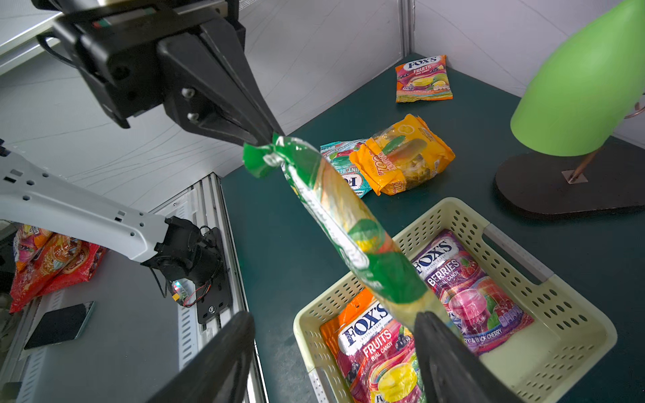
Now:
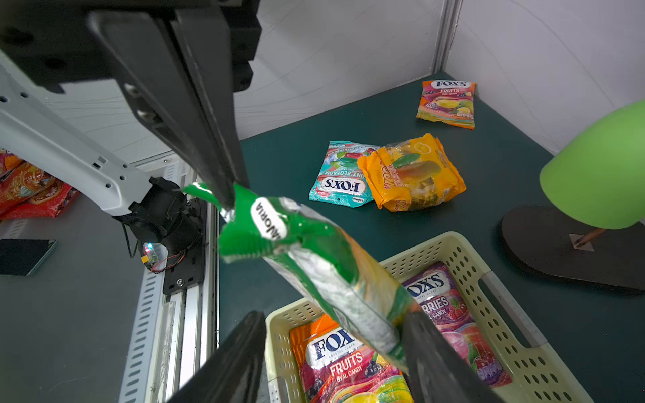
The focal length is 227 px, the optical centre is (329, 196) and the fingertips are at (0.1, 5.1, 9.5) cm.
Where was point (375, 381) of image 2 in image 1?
[406, 352]
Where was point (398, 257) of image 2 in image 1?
[403, 233]
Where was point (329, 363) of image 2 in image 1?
[361, 346]
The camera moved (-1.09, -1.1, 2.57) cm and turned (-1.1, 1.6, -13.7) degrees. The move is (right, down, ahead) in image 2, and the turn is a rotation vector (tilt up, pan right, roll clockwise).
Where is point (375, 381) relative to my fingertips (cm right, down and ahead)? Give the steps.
In image 1: (406, 352)
Lens distortion: small
Without the rotation = (406, 352) rotated by (1.1, -1.6, 13.7) degrees = (360, 357)
Parallax in y = 357 - 381 = -24 px
Pixels from centre = 357 - 196 = 161 px
Depth = (focal length * move down - pixels from centre * move ahead) / parallax = (227 * (-1.1) - 161 * 2.57) / (-24) = (-249.7 - 413.77) / (-24) = -663.47 / (-24) = 27.6 cm
Right of the camera ≈ 5.5 cm
Down from the camera ≈ 21.0 cm
Offset = (right, down, depth) - fingertips = (5.5, 21.0, 27.6) - (0.1, 5.1, 9.5) = (5.4, 15.9, 18.1) cm
Would the fingertips close on that exact spot? no
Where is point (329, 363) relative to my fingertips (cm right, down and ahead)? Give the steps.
In image 1: (361, 346)
Lens distortion: small
Without the rotation = (361, 346) rotated by (1.1, -1.6, 13.7) degrees = (319, 342)
Parallax in y = 342 - 363 = -21 px
Pixels from centre = 342 - 196 = 146 px
Depth = (focal length * move down - pixels from centre * move ahead) / parallax = (227 * (-1.1) - 146 * 2.57) / (-21) = (-249.7 - 375.22) / (-21) = -624.92 / (-21) = 29.8 cm
Right of the camera ≈ 0.0 cm
Down from the camera ≈ 20.5 cm
Offset = (right, down, depth) - fingertips = (0.0, 20.5, 29.8) - (0.1, 5.1, 9.5) = (-0.1, 15.4, 20.3) cm
Would the fingertips close on that exact spot? no
